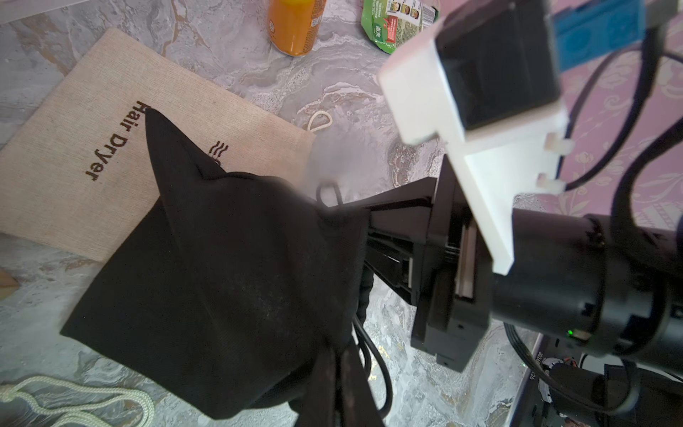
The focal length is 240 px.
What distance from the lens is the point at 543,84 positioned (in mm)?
63

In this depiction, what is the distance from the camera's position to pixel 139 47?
10.53 inches

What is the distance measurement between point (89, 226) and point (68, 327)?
0.080m

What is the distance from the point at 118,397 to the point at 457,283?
0.919 ft

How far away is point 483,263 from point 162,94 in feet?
1.104

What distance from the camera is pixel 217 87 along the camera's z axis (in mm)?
285

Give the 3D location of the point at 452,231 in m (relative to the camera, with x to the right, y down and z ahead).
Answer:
(0.057, 0.010, 0.119)

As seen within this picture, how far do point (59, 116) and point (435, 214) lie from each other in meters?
0.347

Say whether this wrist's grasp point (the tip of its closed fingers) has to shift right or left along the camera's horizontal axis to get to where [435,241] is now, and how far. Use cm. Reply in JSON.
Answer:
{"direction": "right", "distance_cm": 4.4}

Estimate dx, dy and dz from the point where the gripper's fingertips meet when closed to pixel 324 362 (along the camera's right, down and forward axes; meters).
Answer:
(-0.005, -0.004, -0.018)

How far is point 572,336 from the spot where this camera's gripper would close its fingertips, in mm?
103

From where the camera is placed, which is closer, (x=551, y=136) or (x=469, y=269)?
(x=551, y=136)

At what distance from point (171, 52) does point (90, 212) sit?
0.619ft

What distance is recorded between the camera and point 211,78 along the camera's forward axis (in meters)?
0.292

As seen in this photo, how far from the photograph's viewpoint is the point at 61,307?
20.2 cm

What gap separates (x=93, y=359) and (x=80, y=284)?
6.0cm

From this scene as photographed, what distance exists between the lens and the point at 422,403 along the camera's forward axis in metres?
0.295

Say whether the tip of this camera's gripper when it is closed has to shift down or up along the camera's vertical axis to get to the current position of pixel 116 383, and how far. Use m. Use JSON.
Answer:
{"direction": "down", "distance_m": 0.089}

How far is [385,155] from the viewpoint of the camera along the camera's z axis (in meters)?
0.358

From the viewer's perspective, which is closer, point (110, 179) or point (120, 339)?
point (120, 339)

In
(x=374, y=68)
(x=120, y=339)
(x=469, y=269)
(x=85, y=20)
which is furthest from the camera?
(x=374, y=68)

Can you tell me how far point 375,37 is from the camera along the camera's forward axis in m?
0.390

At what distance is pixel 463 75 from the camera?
0.067 m

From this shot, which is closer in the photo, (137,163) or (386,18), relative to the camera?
(137,163)

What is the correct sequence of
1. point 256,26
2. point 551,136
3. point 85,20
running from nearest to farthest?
point 551,136
point 85,20
point 256,26

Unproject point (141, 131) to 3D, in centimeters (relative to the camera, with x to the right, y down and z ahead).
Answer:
(-20.8, -7.7, 25.2)

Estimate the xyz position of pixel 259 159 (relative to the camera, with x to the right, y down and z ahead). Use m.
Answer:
(-0.095, -0.056, 0.288)
